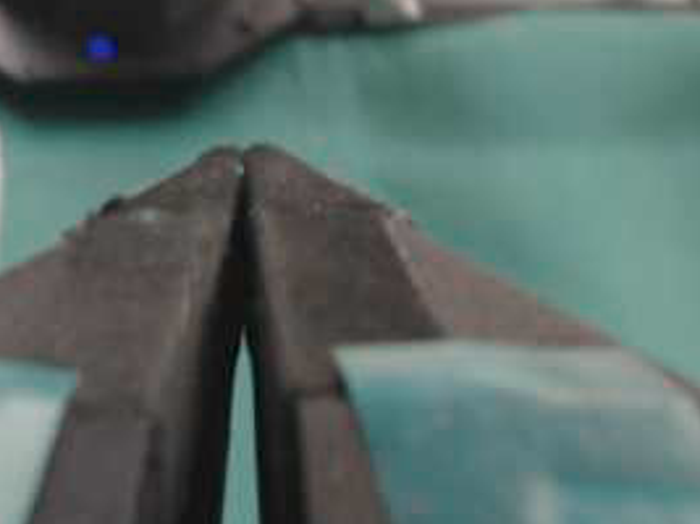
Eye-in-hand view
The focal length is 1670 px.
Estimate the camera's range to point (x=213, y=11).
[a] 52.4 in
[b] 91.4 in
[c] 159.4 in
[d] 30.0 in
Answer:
d
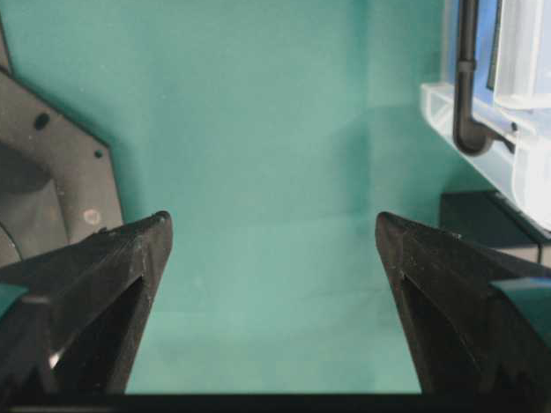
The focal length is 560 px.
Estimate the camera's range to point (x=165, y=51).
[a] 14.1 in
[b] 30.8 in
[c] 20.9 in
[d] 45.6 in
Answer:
a
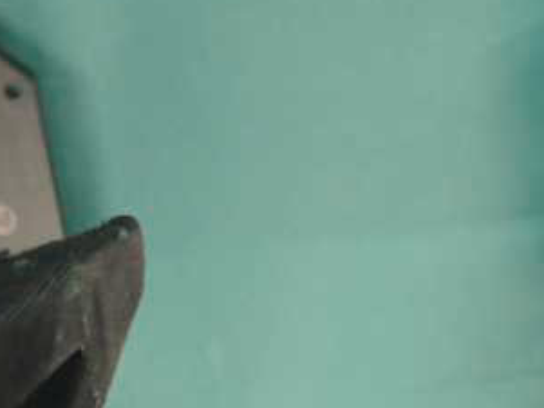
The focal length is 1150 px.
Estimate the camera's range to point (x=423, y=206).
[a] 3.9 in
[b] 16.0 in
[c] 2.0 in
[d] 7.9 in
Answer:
b
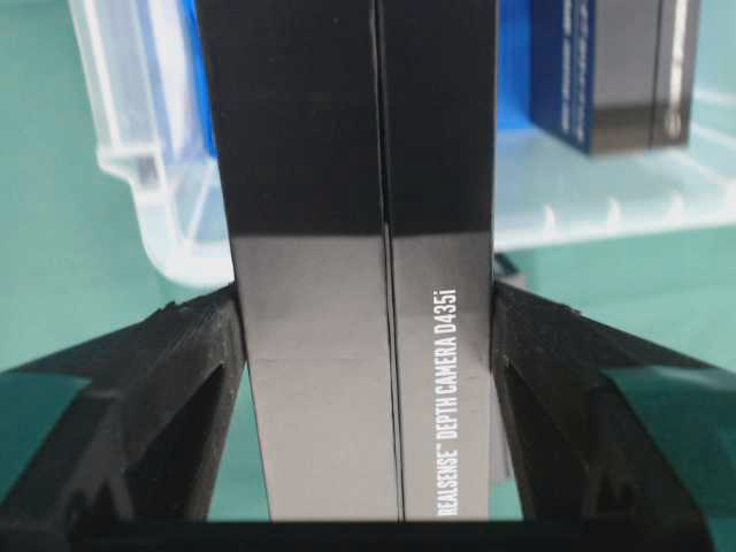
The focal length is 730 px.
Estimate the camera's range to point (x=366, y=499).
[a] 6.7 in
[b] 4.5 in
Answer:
a
